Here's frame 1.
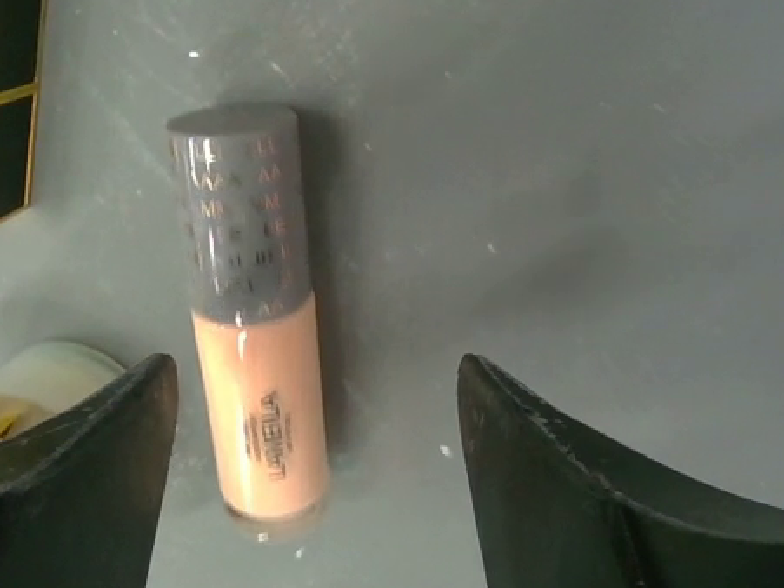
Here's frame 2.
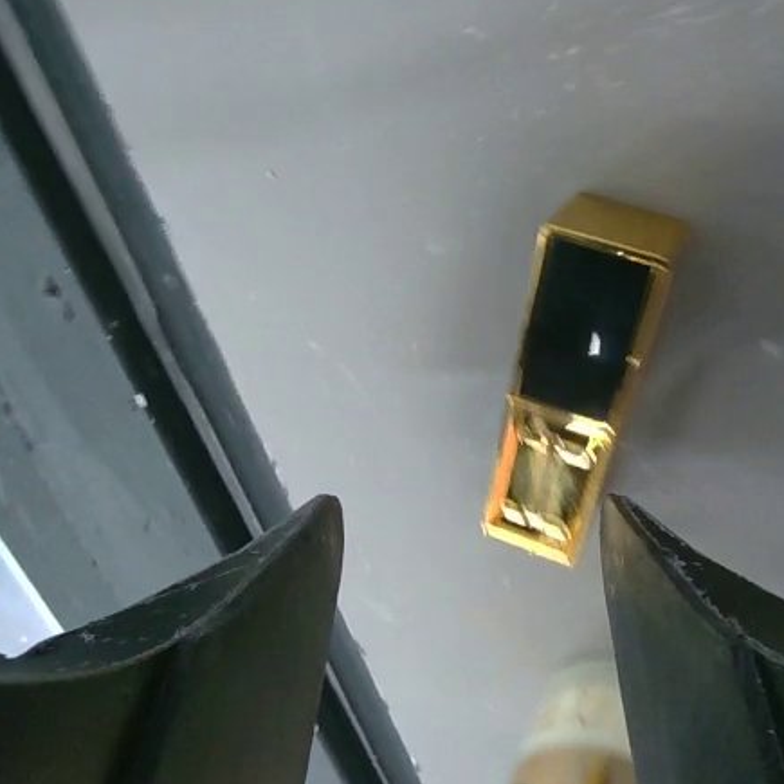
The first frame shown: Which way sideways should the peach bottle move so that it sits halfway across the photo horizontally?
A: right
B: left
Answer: A
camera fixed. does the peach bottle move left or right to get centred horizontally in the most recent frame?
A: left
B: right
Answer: A
